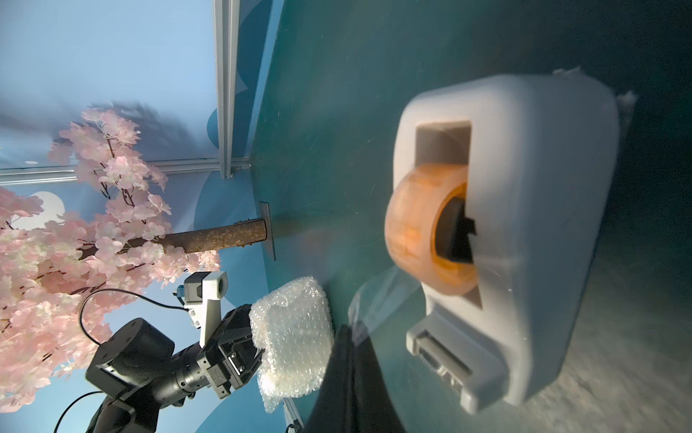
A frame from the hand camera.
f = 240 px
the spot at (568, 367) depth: 0.097m
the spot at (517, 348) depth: 0.083m
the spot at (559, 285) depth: 0.080m
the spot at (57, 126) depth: 0.521m
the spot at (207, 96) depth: 0.572m
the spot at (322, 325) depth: 0.304m
